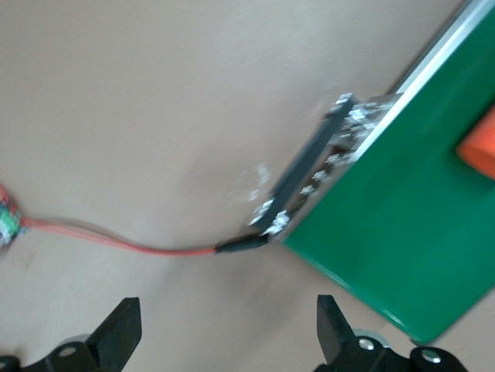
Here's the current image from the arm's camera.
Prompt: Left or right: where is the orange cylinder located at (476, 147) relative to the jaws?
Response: Right.

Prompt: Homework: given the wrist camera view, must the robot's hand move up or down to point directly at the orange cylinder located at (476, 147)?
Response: Up.

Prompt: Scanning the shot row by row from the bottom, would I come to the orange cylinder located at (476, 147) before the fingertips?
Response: No.

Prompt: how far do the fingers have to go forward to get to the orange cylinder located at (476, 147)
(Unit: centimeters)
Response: 3.6 centimetres.

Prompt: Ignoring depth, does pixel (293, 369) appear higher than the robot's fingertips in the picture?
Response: No.

